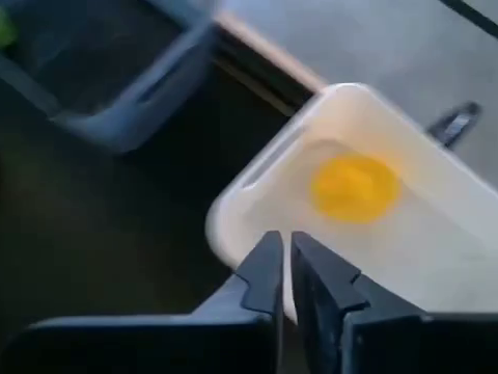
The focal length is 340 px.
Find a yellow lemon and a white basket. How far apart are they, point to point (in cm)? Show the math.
Yellow lemon: at (356, 187), depth ≈ 23.0 cm
White basket: at (481, 261), depth ≈ 22.1 cm
Gap across the image ≈ 9.5 cm
Depth gap = 23.0 - 22.1 = 0.9 cm
Straight-line distance = sqrt(gap across the image^2 + depth gap^2) = sqrt(9.5^2 + 0.9^2) = 9.5 cm
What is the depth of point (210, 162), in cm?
28.1
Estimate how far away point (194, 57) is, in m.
0.234
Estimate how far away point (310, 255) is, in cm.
8.5
